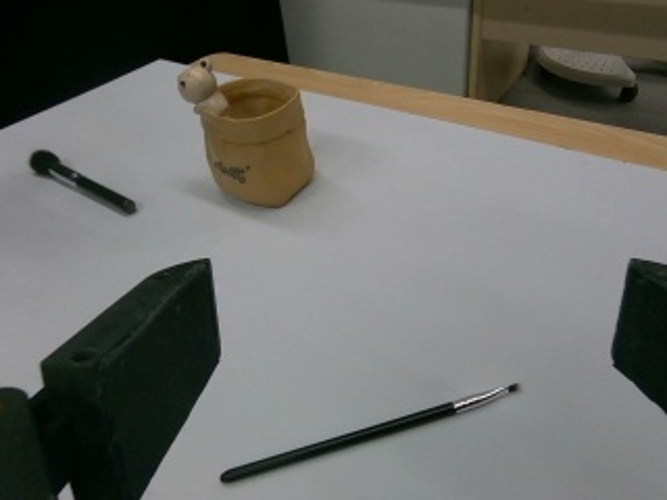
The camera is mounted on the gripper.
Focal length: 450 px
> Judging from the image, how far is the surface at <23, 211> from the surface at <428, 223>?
approximately 13.4 inches
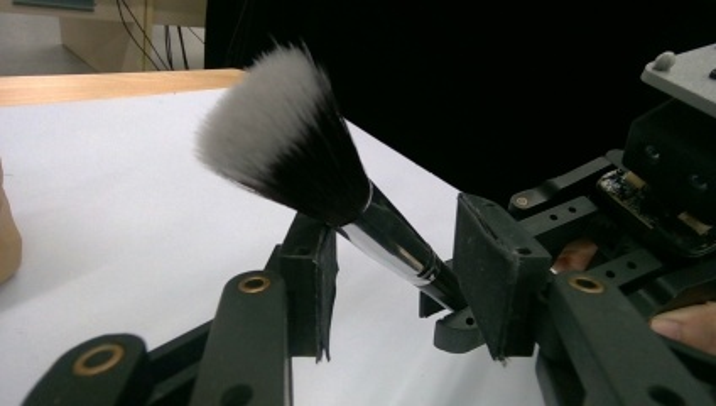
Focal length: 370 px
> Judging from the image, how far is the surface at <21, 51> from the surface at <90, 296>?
approximately 76.7 inches
